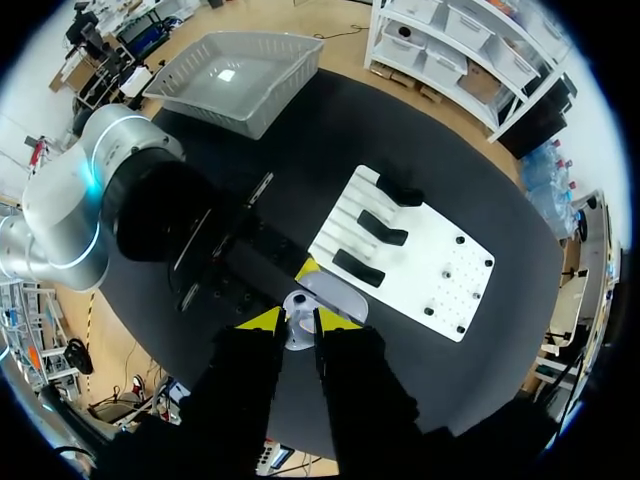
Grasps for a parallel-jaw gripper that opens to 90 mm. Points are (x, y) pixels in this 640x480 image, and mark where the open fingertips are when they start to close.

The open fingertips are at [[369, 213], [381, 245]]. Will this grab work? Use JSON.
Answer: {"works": false, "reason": "finger_hits_object"}

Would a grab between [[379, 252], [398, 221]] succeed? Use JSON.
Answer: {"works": true}

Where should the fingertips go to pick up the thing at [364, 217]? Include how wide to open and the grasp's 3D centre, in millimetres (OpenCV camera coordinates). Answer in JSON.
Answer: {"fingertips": [[370, 244], [384, 217]], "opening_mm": 42, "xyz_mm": [94, -3, 272]}

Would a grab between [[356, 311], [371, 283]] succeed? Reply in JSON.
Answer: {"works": false, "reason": "finger_hits_object"}

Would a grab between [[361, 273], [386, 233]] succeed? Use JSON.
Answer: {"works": false, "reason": "finger_hits_object"}

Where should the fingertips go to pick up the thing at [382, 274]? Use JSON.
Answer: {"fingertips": [[347, 282], [363, 254]]}

